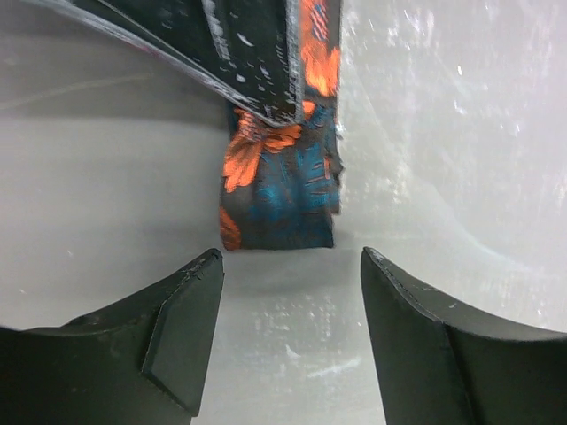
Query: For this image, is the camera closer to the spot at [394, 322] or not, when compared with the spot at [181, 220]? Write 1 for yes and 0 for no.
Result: 1
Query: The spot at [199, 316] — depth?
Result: 4.5 in or so.
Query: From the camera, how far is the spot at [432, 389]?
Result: The depth is 2.9 in.
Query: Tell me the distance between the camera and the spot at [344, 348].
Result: Estimated at 6.8 in.
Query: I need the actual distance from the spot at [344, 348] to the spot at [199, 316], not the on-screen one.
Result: The distance is about 3.5 in.
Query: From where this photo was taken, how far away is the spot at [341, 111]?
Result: The camera is 5.9 in from the spot at [341, 111].
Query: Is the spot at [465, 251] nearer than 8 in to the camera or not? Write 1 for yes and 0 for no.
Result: 1
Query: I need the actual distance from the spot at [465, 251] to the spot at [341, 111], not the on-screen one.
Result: Approximately 3.5 in.
